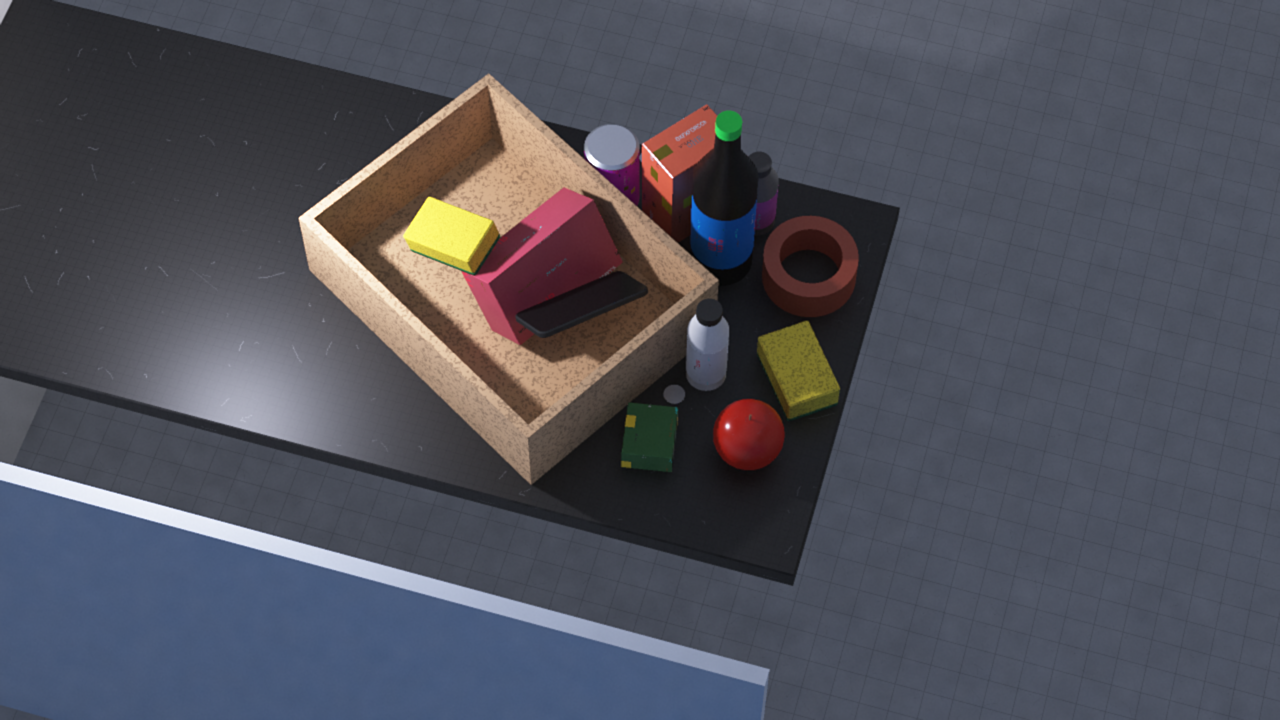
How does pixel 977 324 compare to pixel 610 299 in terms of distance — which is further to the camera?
pixel 977 324

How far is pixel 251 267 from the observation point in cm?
330.6

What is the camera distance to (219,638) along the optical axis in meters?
3.26

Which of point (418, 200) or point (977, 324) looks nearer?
point (418, 200)

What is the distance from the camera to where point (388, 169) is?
10.670 feet

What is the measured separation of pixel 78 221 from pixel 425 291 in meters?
0.44

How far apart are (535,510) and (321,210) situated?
0.44m

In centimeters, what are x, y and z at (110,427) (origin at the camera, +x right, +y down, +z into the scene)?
(-77.1, 9.8, 395.5)

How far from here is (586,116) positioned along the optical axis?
4218mm

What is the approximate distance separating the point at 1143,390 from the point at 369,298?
1332mm

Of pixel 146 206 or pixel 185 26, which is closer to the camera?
pixel 146 206

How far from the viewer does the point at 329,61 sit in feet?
14.00

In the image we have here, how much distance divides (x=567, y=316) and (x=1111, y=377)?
114.4cm

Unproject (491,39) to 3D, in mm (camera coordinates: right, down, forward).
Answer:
(-234, -506, 4287)

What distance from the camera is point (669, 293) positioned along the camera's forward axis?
326.9 cm

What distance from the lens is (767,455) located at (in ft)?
10.26

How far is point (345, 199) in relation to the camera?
3225mm
